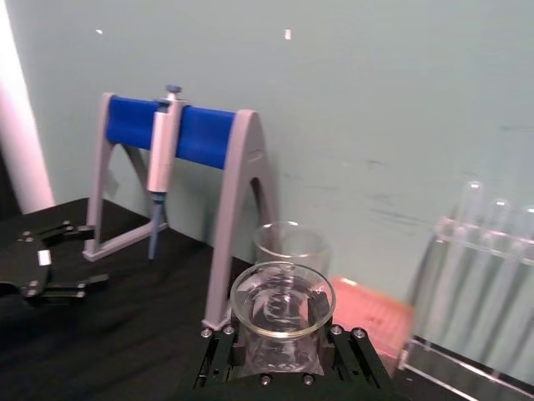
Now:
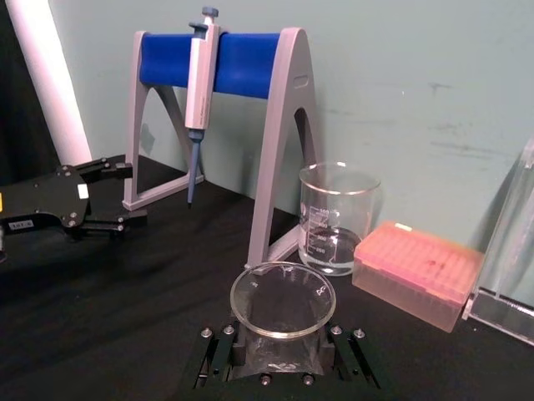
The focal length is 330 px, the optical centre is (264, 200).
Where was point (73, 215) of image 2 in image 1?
[33, 283]
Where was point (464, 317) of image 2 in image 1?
[400, 367]
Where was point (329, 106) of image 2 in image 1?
[282, 170]
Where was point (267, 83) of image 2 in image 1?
[224, 156]
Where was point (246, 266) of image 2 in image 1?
[204, 321]
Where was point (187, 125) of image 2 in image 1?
[149, 188]
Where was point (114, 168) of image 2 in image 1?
[77, 231]
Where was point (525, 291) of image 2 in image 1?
[452, 341]
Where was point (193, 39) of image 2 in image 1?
[157, 113]
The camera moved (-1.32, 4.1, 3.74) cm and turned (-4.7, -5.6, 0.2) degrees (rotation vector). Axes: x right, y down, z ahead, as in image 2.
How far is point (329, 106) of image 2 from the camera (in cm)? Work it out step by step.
Same point in image 1: (282, 170)
Lens distortion: small
Without the rotation = (282, 170) rotated by (4.7, 5.6, -0.2) degrees = (315, 142)
Shift in y = 142 - 106 = 36 px
Pixels from centre = 142 - 200 = -58 px
Depth = (focal length * move down - pixels from centre * move ahead) / shift = (330 * 4.1 - (-58) * 3.74) / 36 = (1353 - (-216.92)) / 36 = 1569.92 / 36 = 43.6 cm
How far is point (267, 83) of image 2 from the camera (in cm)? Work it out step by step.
Same point in image 1: (224, 156)
Lens distortion: small
Without the rotation = (224, 156) rotated by (4.7, 5.6, -0.2) degrees = (256, 129)
Shift in y = 129 - 83 = 46 px
Pixels from centre = 129 - 200 = -71 px
Depth = (focal length * move down - pixels from centre * move ahead) / shift = (330 * 4.1 - (-71) * 3.74) / 46 = (1353 - (-265.54)) / 46 = 1618.54 / 46 = 35.2 cm
